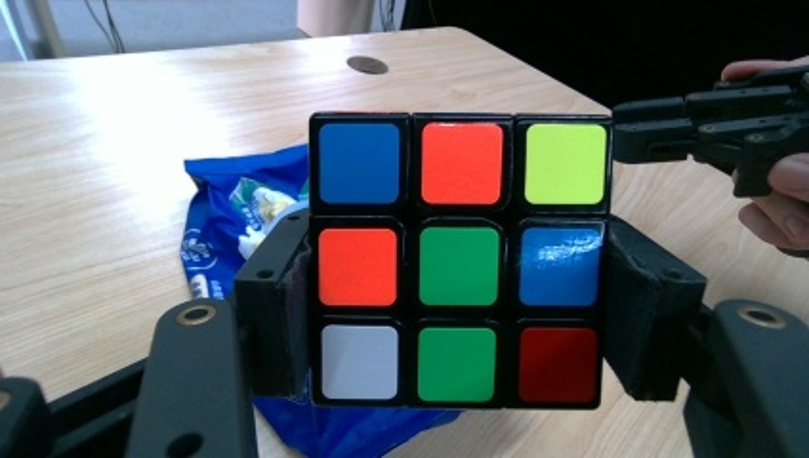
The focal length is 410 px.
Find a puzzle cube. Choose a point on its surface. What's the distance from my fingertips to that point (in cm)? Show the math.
Where the fingertips would meet: at (441, 252), depth: about 11.2 cm
Puzzle cube: at (458, 260), depth: about 8.6 cm
Forward = object depth - fingertip depth = 8.6 - 11.2 = -2.6 cm
Right of the fingertips: about 0.1 cm
Down from the fingertips: about 0.0 cm
Total distance = sqrt(forward^2 + right^2 + down^2) = sqrt((-2.6)^2 + 0.1^2 + 0.0^2) = 2.6 cm
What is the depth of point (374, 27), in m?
1.953
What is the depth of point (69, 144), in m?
0.283
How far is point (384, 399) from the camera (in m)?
0.089
